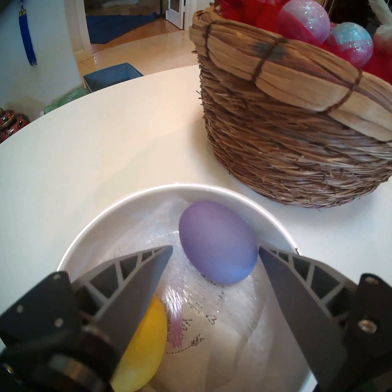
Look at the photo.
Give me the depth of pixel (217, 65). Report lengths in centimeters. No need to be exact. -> Around 11 centimeters.
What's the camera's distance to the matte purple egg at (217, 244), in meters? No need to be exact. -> 0.11 meters, roughly.
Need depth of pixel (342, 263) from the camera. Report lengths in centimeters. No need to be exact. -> 15 centimeters, roughly.
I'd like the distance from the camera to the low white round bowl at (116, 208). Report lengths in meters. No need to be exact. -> 0.11 meters or so.
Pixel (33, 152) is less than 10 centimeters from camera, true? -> No
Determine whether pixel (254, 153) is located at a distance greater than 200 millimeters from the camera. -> No
